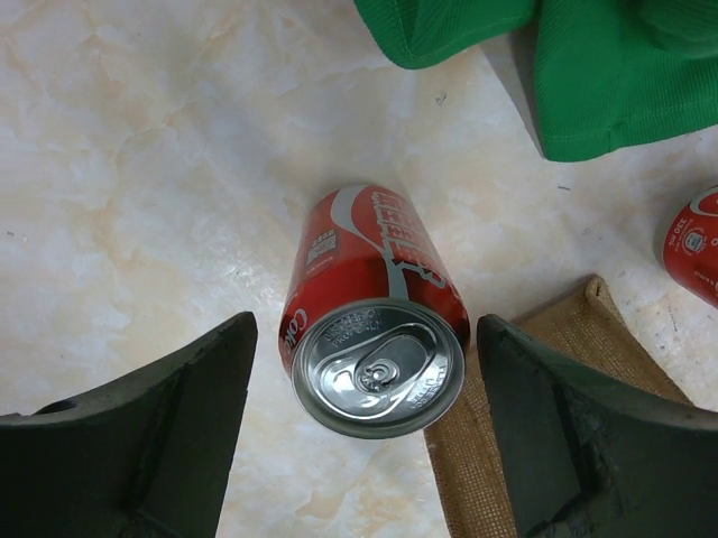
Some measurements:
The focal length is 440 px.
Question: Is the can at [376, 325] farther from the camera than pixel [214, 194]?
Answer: no

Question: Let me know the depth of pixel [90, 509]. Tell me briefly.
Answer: About 0.065 metres from the camera.

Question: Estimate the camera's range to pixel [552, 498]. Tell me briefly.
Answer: I'd estimate 0.089 metres.

